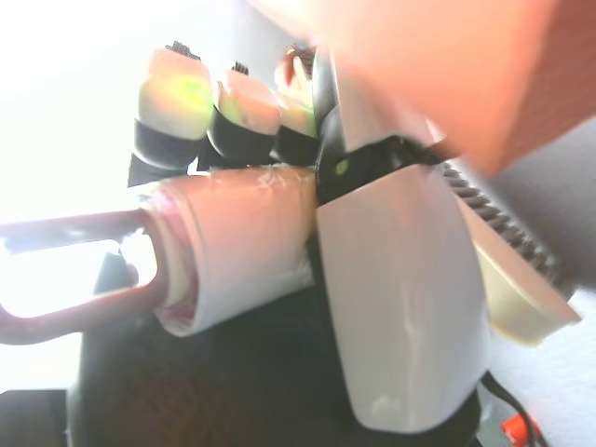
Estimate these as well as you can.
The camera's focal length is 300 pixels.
**Question:** How far from the spot at (580, 217) is the spot at (576, 292)? Use cm.
**Answer:** 6.1 centimetres

